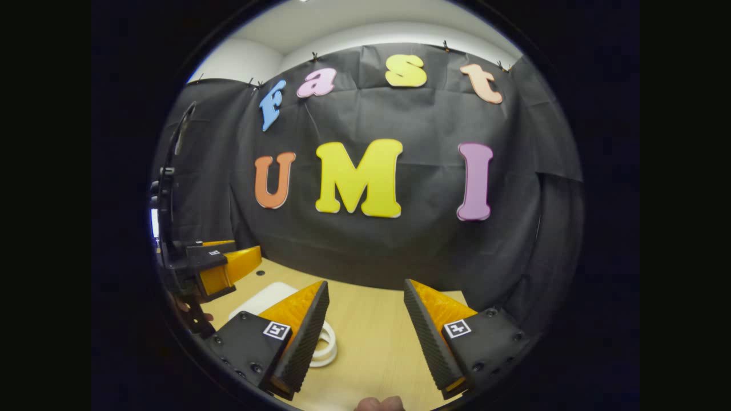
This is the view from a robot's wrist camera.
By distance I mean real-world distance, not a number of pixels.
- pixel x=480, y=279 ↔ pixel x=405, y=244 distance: 38 centimeters
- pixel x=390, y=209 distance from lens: 67 centimeters
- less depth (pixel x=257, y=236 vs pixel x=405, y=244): pixel x=405, y=244
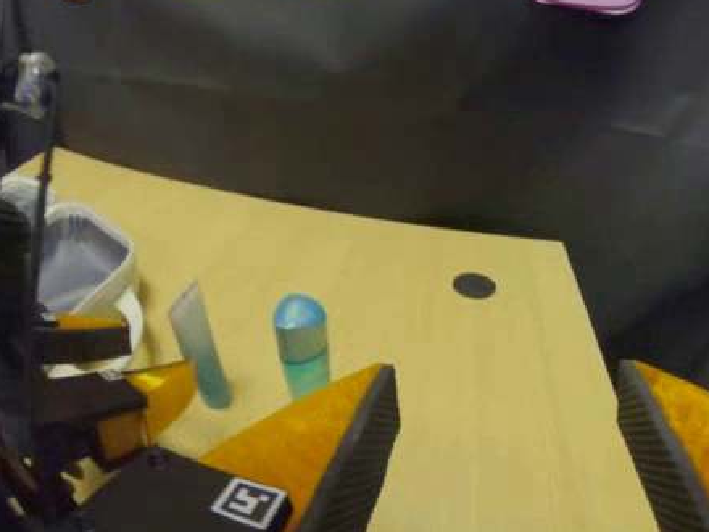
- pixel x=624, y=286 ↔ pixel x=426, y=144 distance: 42 centimeters
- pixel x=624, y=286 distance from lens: 78 centimeters
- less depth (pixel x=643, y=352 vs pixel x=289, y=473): pixel x=289, y=473
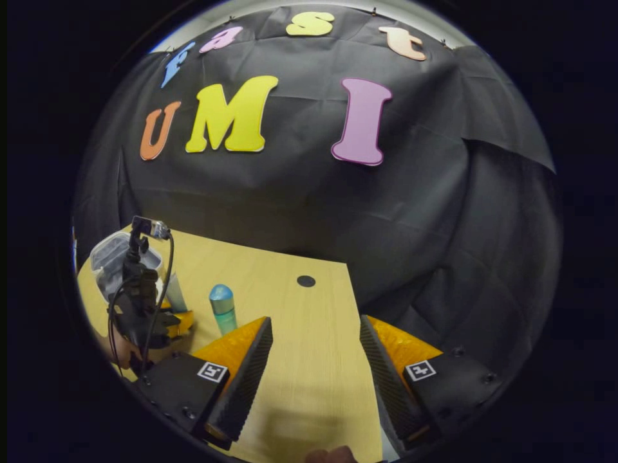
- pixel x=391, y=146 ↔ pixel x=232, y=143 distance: 51 centimeters
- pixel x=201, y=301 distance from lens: 44 centimeters
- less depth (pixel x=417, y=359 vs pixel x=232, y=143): pixel x=417, y=359
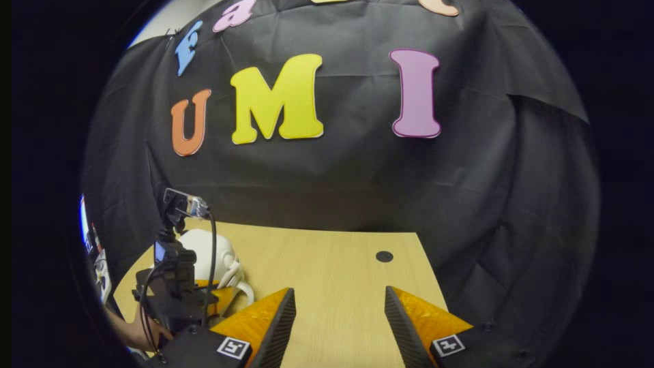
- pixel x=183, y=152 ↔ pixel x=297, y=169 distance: 48 centimeters
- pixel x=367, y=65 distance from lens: 60 centimeters
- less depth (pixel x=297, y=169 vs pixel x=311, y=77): pixel x=311, y=77
